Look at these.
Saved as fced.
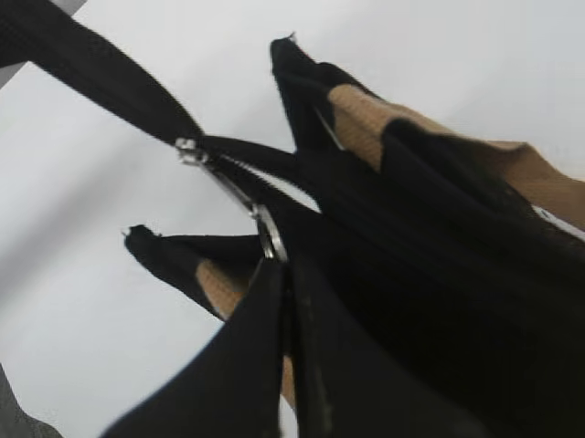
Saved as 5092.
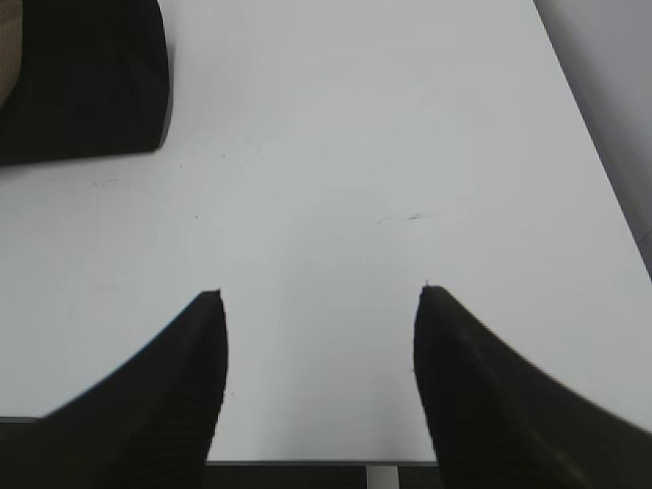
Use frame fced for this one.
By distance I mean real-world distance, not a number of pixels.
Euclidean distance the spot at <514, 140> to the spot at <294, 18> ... 0.23 metres
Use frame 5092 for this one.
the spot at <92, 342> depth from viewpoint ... 0.34 metres
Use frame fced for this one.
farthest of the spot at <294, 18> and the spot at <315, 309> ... The spot at <294, 18>
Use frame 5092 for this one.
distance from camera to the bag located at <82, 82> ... 0.37 metres
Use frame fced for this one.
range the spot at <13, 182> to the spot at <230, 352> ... 0.54 metres
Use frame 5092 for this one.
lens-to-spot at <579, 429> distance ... 0.07 metres
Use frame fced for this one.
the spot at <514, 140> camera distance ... 0.30 metres
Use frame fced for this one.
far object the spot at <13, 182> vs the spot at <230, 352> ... The spot at <13, 182>
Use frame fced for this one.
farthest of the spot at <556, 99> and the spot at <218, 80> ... The spot at <218, 80>
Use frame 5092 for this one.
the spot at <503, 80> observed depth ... 0.49 metres
